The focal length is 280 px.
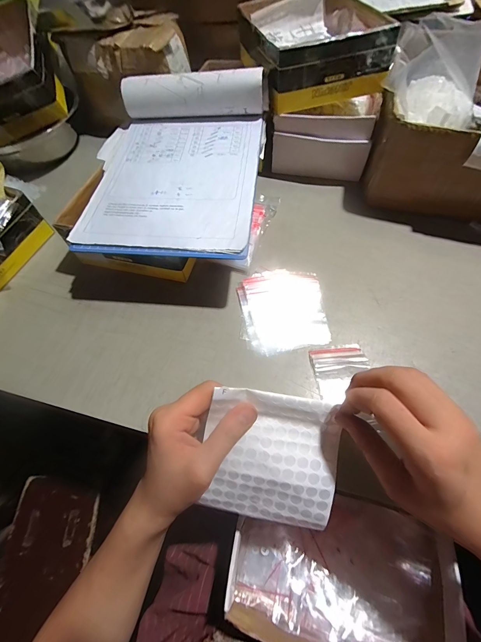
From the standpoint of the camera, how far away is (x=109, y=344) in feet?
1.156

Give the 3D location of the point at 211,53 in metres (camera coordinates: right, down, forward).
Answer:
(-0.062, -0.575, 0.606)

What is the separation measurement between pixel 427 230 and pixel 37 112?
0.681m

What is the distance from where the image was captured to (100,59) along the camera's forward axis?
49.0 centimetres

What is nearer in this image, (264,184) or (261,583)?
(261,583)

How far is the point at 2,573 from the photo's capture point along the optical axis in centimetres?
49.1

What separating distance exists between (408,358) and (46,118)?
68.5 cm

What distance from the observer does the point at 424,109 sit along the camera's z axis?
0.395 m

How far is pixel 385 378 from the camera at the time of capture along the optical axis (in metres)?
0.216

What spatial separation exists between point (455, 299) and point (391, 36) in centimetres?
37.5

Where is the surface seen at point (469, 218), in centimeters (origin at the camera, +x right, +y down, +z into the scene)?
(33.8, -15.1, 41.5)

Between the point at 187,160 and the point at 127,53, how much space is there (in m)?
0.258

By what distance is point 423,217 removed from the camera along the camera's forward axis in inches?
17.29

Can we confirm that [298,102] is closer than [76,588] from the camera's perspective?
No

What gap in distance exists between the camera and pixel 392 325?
1.140 ft

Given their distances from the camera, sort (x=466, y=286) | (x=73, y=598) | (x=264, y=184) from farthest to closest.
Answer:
(x=264, y=184) > (x=466, y=286) > (x=73, y=598)

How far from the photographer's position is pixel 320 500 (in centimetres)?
25.4

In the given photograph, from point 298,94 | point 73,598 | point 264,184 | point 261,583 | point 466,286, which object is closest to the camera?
point 73,598

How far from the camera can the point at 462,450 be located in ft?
0.590

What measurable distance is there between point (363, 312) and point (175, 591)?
429mm

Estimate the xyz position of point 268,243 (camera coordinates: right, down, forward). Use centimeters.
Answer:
(4.2, -11.5, 42.0)

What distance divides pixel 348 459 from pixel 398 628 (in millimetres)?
202

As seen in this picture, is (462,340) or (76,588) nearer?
(76,588)
